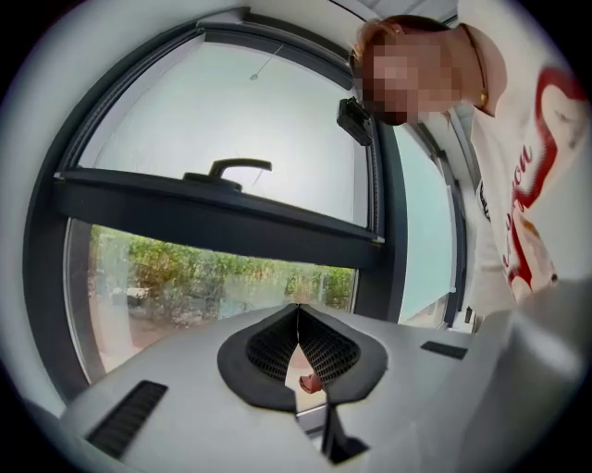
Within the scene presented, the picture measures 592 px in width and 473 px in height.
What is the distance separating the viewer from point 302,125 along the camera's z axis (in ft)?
1.226

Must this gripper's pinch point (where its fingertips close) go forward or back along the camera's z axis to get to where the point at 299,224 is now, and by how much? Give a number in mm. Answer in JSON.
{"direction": "forward", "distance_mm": 149}

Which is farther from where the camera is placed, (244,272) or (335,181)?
(335,181)

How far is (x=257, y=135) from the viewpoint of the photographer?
31.2cm

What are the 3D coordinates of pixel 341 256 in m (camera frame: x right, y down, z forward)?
(0.100, 0.053, 0.297)

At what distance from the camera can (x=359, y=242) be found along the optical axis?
31.7 centimetres

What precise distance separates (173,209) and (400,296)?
1.751ft

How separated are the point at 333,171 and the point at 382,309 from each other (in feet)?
1.354

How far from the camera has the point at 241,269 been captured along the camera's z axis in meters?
0.306

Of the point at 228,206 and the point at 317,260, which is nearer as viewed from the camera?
the point at 228,206

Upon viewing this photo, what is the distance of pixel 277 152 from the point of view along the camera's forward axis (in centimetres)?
32.8

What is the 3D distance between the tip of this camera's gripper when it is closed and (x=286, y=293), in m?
0.258

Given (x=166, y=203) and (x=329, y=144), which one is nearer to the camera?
(x=166, y=203)

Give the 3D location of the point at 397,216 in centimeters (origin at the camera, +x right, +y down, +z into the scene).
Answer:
(27.5, -4.3, 33.0)

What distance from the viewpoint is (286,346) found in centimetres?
8.7

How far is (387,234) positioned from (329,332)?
0.353 m

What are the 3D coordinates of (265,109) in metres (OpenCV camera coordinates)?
(-0.090, -0.366, 0.329)

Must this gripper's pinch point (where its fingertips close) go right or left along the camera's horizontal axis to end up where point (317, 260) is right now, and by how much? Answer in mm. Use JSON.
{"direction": "right", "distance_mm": 35}

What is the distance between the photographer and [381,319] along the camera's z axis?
293mm

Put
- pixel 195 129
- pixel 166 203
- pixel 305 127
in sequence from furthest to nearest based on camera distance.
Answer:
1. pixel 305 127
2. pixel 195 129
3. pixel 166 203

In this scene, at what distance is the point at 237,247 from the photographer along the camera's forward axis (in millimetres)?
218

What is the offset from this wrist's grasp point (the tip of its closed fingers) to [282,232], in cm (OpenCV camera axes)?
(-3.3, -5.4, 13.9)

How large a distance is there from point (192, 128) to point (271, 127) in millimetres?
206

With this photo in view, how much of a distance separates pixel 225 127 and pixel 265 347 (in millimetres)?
424

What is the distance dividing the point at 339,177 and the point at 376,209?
5.79 inches

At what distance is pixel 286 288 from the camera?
0.344m

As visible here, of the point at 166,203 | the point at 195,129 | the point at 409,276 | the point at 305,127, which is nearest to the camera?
the point at 166,203
